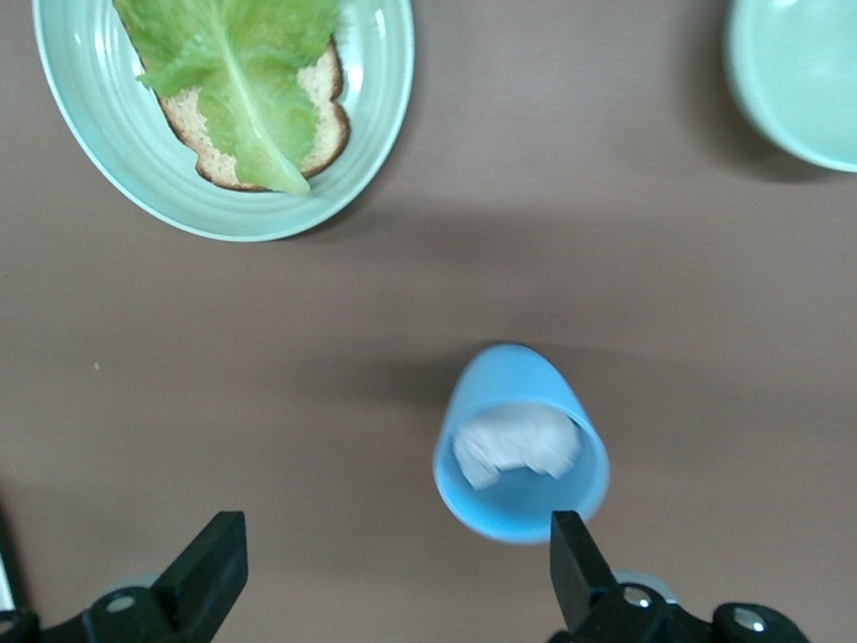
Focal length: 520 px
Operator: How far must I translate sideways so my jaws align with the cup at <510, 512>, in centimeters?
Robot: 5.2 centimeters right.
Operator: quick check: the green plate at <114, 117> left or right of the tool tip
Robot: Left.
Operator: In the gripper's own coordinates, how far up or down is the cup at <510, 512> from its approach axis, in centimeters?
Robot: 4.8 centimeters down.
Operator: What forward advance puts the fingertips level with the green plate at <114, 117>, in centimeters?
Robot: Around 14.4 centimeters.
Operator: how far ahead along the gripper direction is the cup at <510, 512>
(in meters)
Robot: Around 0.112 meters.
